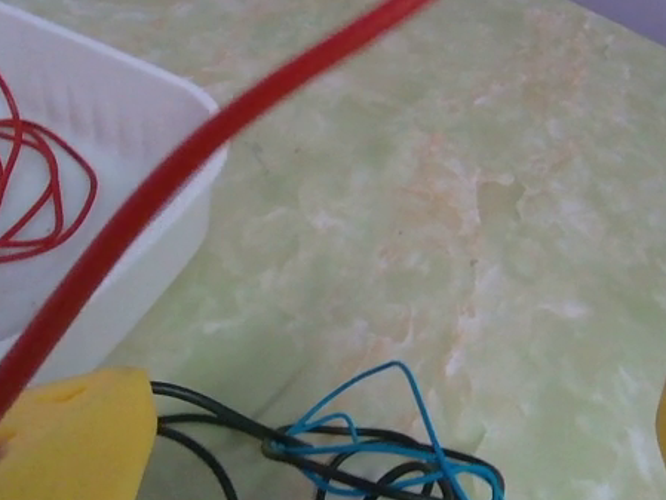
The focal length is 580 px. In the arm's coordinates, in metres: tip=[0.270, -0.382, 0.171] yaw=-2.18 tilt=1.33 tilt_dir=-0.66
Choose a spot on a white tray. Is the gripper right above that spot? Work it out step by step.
White tray: pixel (113, 106)
Spot straight below the gripper: below the picture
Gap right in the picture ≈ -0.130 m
Gap up in the picture ≈ 0.187 m
Picture right, in the arm's axes = (cos(yaw), sin(yaw)) = (cos(-2.18), sin(-2.18)) = (-0.572, -0.820)
Picture up, in the arm's axes = (-sin(yaw), cos(yaw)) = (0.820, -0.572)
Move = gap right × picture right + gap up × picture up = -0.130 × (-0.572, -0.820) + 0.187 × (0.820, -0.572) = (0.228, 0.000) m
New position = tip + move = (0.270, -0.382) + (0.228, 0.000) = (0.498, -0.382) m
Distance to move = √(0.228² + 0.000²) = 0.228 m
Lined up (within 0.02 m)? 0.228 ≥ 0.02, so no
